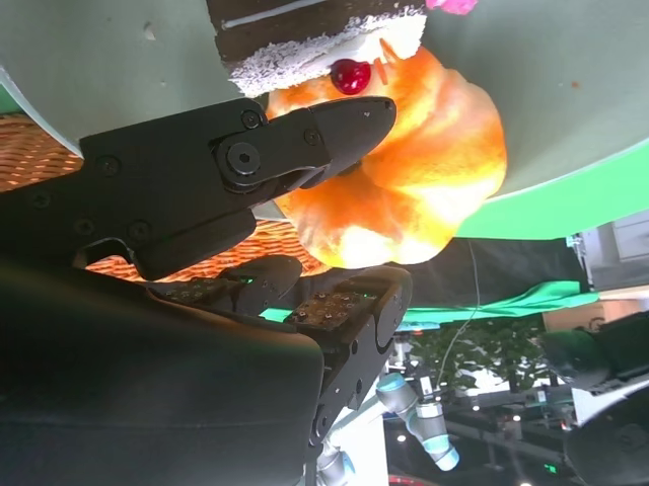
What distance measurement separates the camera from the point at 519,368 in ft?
13.785

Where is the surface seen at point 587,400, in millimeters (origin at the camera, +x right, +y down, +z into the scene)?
(1504, 925, 2267)

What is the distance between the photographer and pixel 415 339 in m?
4.429

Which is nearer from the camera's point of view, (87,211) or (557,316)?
(87,211)

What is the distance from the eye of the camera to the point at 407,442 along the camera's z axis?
5217 mm

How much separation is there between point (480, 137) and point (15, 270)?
0.463ft

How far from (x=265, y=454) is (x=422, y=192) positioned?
0.111 meters

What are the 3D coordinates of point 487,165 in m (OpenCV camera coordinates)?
(0.059, -0.028, 0.146)

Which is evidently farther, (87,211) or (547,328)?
(547,328)

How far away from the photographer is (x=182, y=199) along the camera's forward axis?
0.244 ft

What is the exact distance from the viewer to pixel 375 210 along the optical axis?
15.5cm

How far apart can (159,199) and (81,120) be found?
0.290ft

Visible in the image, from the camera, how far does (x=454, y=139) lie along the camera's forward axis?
0.144 metres

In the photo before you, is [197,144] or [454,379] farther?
[454,379]

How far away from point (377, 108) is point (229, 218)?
50 mm

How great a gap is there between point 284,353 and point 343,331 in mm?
33

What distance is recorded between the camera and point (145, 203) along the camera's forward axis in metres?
0.071

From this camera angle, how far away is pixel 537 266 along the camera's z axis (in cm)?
104.4

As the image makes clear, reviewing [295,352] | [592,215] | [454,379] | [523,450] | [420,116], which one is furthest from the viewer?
[523,450]

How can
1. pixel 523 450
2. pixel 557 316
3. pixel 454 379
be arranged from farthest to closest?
1. pixel 523 450
2. pixel 454 379
3. pixel 557 316

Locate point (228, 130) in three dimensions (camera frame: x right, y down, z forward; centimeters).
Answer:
(-2.0, -2.3, 8.0)

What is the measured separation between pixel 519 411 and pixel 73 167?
19.538 ft

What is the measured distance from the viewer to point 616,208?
548 mm
